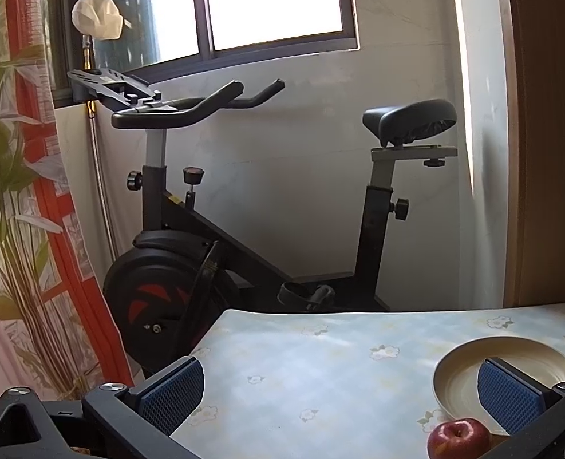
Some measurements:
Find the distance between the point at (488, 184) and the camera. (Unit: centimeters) Around 84.3 cm.
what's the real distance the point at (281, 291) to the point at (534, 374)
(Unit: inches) Around 21.7 in.
